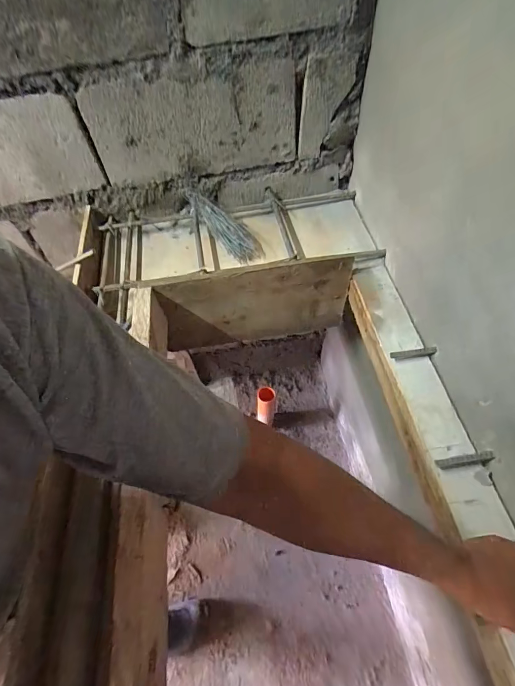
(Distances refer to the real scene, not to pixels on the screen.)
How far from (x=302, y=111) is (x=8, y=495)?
0.785 metres

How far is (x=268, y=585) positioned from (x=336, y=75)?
4.186 ft

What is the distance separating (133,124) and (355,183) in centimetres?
49.1

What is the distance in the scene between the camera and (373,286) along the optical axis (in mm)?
739

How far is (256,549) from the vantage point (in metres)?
1.133

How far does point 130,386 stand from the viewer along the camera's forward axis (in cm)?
23.8

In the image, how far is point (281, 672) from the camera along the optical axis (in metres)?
0.987

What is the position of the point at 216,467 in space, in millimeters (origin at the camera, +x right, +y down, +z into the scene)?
(-31, 95, 283)

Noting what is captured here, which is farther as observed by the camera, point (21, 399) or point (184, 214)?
point (184, 214)

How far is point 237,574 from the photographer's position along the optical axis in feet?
3.637

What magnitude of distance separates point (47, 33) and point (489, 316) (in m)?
0.792

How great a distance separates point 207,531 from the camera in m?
1.170

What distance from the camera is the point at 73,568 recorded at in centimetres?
44.9

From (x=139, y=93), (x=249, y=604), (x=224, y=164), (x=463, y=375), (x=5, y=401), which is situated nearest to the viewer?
(x=5, y=401)

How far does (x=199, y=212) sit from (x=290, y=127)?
257mm

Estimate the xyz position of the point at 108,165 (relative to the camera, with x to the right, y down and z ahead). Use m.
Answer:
(-0.307, -0.364, 0.764)

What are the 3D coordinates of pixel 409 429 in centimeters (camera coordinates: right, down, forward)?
(23.2, 13.2, 56.7)

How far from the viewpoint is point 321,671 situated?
977 mm

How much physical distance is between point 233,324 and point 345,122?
48.3 centimetres

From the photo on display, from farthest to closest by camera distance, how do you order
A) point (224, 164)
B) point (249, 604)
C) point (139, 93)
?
1. point (249, 604)
2. point (224, 164)
3. point (139, 93)

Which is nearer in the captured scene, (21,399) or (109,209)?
(21,399)

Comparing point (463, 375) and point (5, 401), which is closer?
point (5, 401)

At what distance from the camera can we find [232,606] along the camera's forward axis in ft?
3.512
